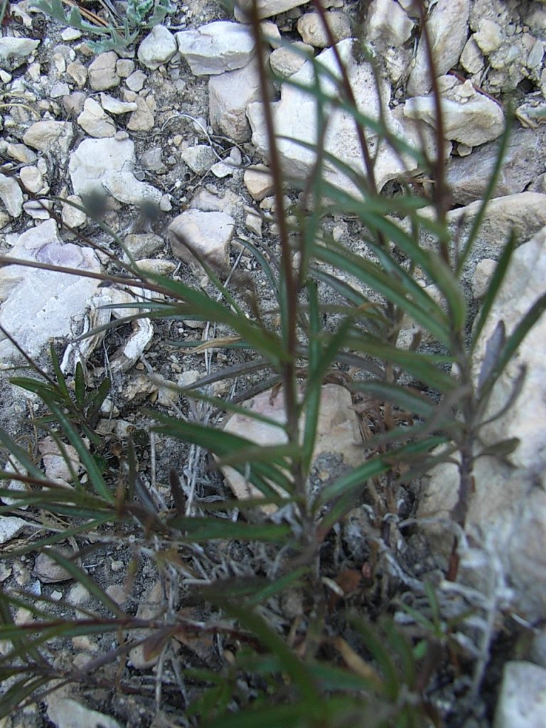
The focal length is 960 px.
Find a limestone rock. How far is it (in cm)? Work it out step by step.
Pixel: (338, 126)
Edges: (248, 109), (402, 135)
Span in pixels = sqrt((402 - 248)^2 + (135 - 109)^2) = 156 px
True span ≈ 11.0 cm
Distance = focal length * true span / span in pixels = 960 * 11.0 / 156 = 67.7 cm
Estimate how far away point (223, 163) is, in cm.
69.9
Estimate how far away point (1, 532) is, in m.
0.588
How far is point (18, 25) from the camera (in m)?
0.727
